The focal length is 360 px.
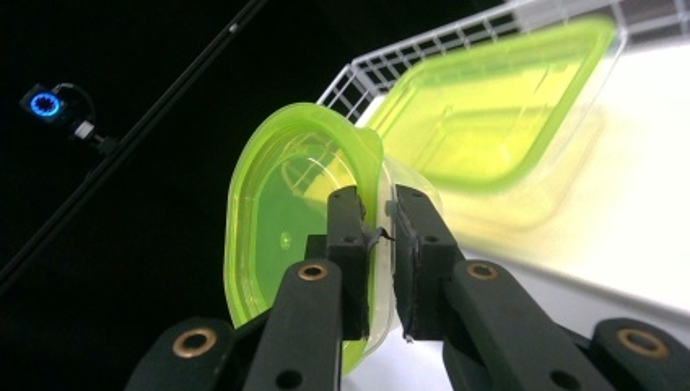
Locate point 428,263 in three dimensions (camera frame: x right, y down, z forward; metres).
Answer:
(0.019, 0.015, 0.078)

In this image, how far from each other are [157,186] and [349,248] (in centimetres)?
116.2

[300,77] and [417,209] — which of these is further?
[300,77]

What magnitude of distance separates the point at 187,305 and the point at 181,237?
244 mm

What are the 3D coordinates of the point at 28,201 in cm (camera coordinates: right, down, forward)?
(-84.7, 1.7, 94.2)

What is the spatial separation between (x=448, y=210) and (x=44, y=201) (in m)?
1.15

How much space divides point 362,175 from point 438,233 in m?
0.04

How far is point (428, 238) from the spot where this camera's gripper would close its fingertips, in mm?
34

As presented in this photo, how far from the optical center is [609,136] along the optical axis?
0.18 meters

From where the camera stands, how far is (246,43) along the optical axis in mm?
1146

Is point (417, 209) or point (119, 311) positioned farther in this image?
point (119, 311)

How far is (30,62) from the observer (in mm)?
903

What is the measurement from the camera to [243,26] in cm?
113.1

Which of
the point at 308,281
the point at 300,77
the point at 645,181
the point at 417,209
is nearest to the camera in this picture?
the point at 308,281

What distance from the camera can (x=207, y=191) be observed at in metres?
1.17

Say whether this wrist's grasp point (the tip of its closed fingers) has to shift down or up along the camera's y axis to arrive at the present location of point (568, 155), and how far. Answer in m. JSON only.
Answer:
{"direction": "up", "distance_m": 0.028}

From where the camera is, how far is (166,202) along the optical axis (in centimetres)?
111.2

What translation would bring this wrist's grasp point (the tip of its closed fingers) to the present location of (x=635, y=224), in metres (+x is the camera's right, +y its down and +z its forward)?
(0.117, 0.006, 0.040)

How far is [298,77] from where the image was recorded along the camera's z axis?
50.07 inches

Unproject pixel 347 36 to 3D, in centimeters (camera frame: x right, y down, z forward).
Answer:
(1.2, -60.3, 134.5)

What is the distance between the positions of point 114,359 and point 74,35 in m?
0.96

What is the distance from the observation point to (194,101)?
1.10 metres

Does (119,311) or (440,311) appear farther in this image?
(119,311)

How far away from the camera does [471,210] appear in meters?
0.21

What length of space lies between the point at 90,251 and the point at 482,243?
1.17 m

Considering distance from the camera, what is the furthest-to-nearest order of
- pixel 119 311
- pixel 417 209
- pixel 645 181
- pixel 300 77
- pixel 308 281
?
pixel 300 77 → pixel 119 311 → pixel 645 181 → pixel 417 209 → pixel 308 281

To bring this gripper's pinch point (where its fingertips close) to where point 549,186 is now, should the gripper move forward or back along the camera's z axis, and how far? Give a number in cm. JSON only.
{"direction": "forward", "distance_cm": 7.7}
